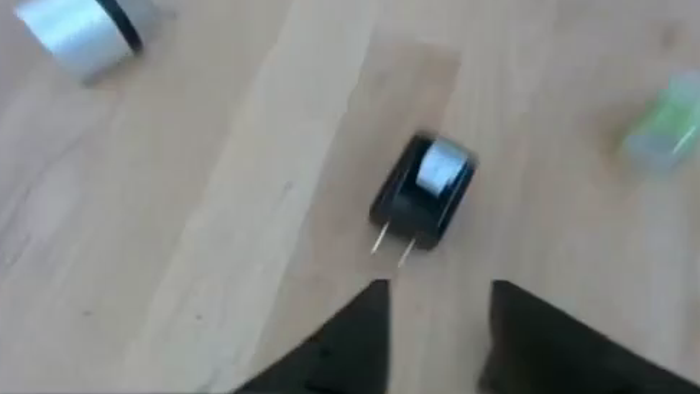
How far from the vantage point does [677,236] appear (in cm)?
21.4

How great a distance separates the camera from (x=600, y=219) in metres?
0.215

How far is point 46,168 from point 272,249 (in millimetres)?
101

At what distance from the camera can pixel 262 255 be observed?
0.659 ft

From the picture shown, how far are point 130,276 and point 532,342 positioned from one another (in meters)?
0.168

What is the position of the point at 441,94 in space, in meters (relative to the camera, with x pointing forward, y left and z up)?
(0.234, -0.047, 0.052)

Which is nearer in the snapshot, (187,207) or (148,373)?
(148,373)

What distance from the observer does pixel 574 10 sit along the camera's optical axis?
260 millimetres

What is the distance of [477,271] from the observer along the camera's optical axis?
20.3cm

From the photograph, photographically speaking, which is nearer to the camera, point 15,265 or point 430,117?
point 15,265

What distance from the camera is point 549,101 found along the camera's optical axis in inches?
9.34

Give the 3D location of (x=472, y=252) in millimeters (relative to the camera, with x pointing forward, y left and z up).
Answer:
(206, -55, -25)

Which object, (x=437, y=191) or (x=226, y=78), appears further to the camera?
(x=226, y=78)

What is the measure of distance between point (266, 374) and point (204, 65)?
0.645 ft

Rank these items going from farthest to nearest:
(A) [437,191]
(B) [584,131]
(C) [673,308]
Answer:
(B) [584,131]
(C) [673,308]
(A) [437,191]

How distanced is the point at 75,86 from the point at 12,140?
0.034 meters

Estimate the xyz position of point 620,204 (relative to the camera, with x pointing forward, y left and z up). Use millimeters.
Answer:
(218, -134, -4)

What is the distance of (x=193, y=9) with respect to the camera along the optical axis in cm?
24.3

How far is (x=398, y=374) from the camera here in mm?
186

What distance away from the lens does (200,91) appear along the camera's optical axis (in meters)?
0.227

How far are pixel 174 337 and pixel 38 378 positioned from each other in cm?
4.9

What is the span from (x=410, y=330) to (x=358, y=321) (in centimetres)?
11.8

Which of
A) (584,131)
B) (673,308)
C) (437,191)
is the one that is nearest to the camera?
(437,191)
